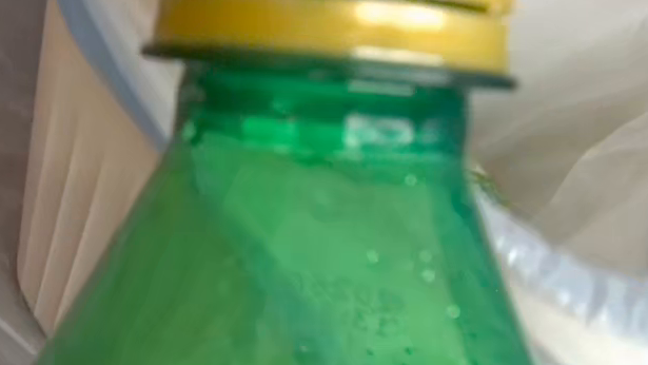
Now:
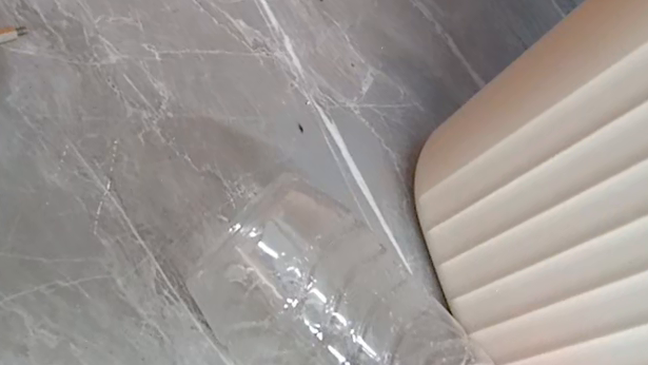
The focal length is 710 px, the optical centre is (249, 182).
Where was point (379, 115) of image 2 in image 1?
out of view
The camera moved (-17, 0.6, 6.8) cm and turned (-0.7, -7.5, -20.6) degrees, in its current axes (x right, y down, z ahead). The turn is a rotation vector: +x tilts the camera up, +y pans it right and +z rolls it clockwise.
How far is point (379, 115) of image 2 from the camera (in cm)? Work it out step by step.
Match in image 1: out of view, so can't triangulate
Depth by eye: about 37.7 cm
